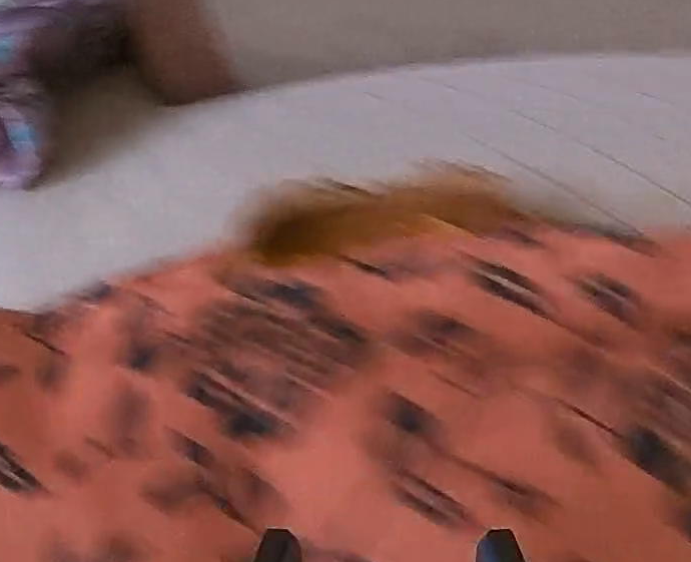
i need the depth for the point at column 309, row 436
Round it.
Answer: 20 cm.
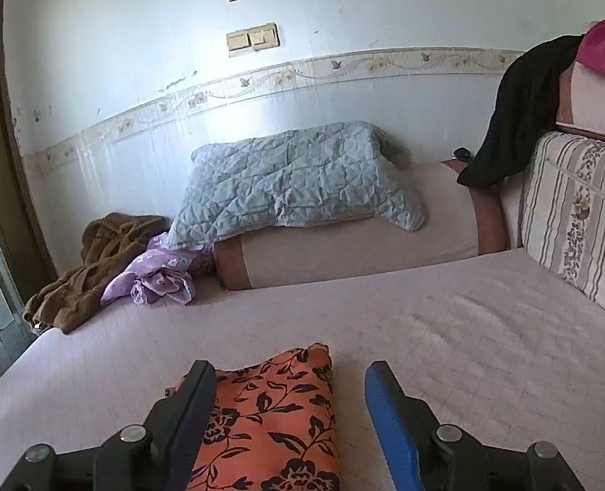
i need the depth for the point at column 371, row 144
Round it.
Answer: 83 cm.
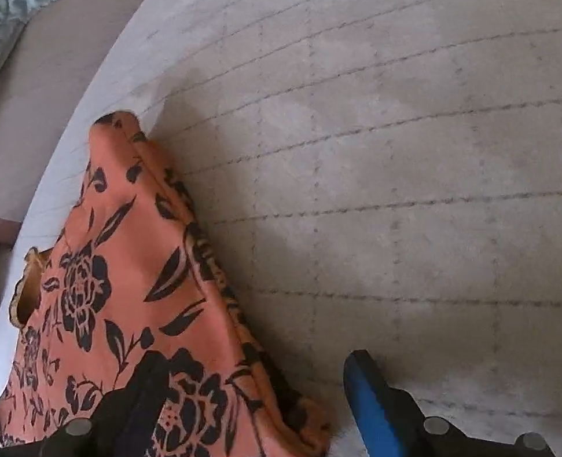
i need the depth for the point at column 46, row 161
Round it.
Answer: 49 cm.
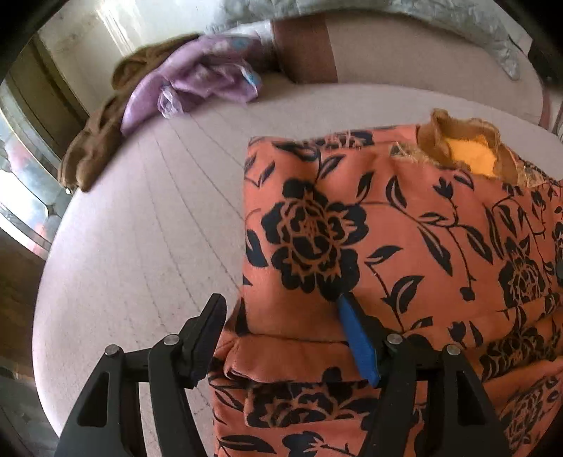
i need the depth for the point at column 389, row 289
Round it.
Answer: 10 cm.
